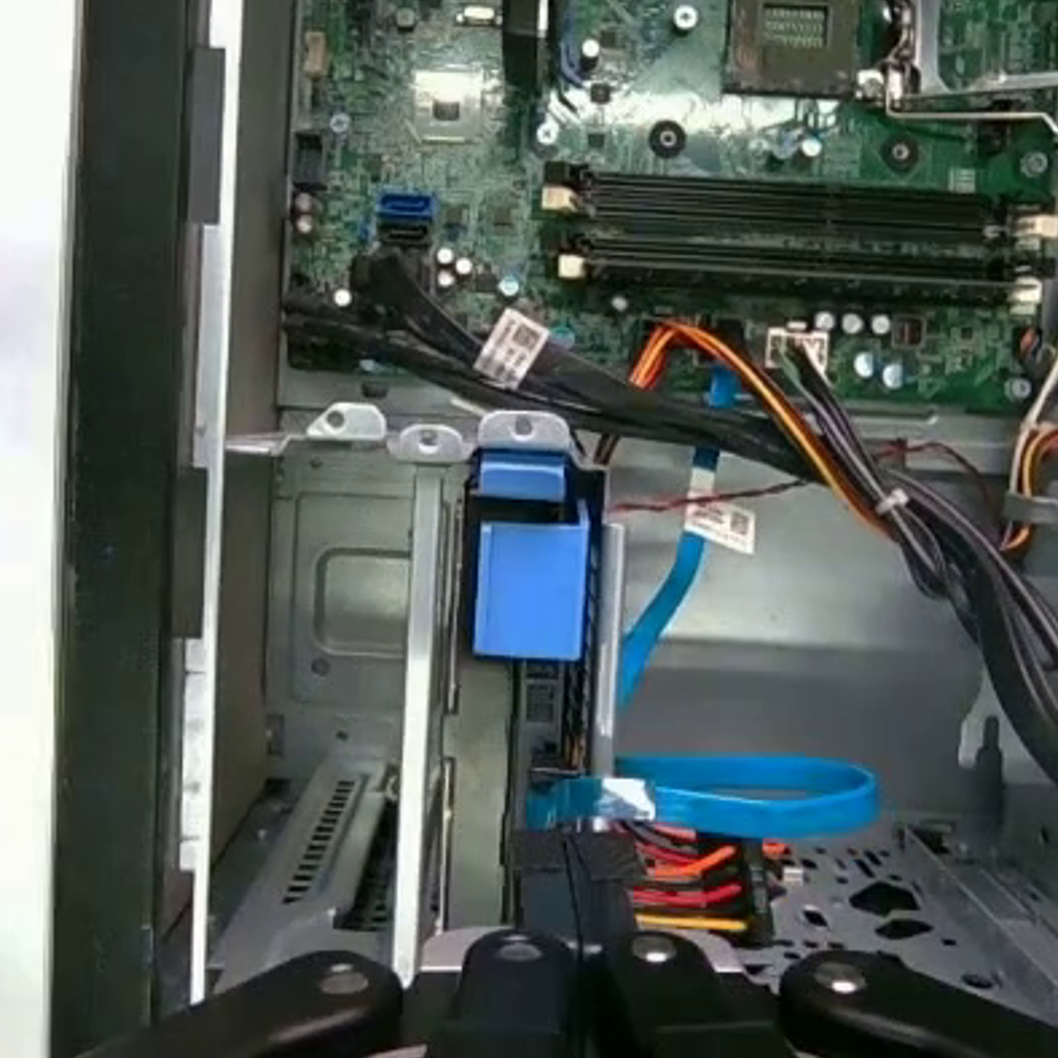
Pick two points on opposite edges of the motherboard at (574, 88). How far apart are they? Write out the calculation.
Physical size ≈ 23.1 cm
Endpoints: (295, 74), (1022, 112)
Size in pixels = √((1022 − 295)² + (112 − 74)²) = 728 px
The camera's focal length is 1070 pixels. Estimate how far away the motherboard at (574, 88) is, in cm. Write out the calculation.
Distance from the camera = focal length × physical size ÷ size in pixels = 1070 × 23.1 ÷ 728 = 34.0 cm
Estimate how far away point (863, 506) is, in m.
0.296
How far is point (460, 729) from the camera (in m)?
0.216
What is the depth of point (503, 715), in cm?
21.5
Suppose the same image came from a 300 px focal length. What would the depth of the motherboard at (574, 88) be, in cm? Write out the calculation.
Distance from the camera = focal length × physical size ÷ size in pixels = 300 × 23.1 ÷ 728 = 9.5 cm
